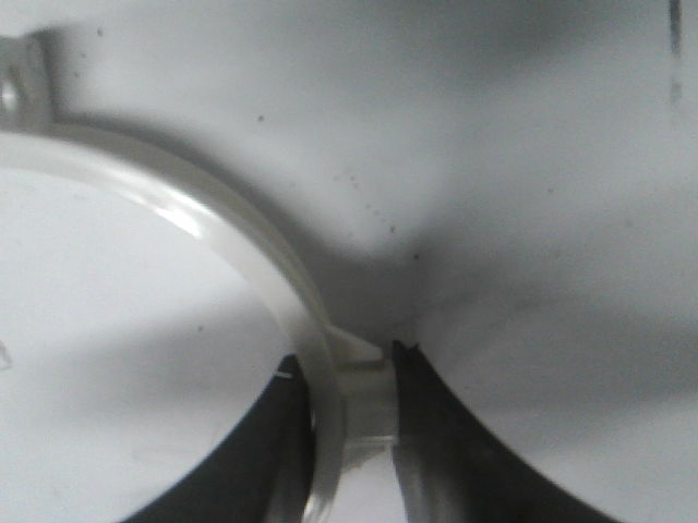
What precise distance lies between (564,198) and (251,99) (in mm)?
72

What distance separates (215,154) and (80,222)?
3.2cm

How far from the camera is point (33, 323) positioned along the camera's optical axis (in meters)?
0.120

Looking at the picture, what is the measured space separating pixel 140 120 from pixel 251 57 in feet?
0.085

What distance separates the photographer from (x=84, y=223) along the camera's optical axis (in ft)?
0.374

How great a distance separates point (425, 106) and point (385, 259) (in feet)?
0.114

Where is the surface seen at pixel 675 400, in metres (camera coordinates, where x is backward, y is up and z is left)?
(-0.140, -0.039, -0.085)

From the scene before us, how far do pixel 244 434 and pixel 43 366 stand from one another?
0.221 feet

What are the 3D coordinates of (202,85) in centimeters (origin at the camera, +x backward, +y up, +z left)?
(-10.9, 3.3, 2.9)

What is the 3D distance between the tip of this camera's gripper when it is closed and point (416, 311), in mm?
24

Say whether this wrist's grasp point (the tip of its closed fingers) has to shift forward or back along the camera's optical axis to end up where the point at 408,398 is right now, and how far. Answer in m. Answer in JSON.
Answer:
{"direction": "back", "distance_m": 0.025}

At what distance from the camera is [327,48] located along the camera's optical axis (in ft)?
0.358

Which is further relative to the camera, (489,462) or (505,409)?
(505,409)

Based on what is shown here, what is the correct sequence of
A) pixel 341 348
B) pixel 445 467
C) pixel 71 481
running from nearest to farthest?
pixel 445 467, pixel 341 348, pixel 71 481

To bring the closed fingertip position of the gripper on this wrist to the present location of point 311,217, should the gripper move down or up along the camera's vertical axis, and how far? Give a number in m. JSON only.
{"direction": "up", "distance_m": 0.039}

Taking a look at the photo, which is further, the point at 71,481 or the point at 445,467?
the point at 71,481

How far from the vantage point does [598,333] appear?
0.435 feet

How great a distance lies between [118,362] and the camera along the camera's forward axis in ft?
0.406

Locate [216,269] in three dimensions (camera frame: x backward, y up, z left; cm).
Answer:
(-11.9, -0.5, 2.9)

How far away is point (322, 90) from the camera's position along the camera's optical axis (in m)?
0.111

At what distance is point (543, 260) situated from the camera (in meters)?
0.126

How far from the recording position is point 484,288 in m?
0.127

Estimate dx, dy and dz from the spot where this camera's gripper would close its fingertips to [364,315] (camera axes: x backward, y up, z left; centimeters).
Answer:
(-1.0, 1.6, -0.2)

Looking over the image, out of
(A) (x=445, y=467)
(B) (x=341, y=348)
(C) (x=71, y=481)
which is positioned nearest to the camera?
(A) (x=445, y=467)

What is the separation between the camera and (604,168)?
12.1 centimetres

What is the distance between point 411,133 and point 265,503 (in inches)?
3.10

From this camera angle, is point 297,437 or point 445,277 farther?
point 445,277
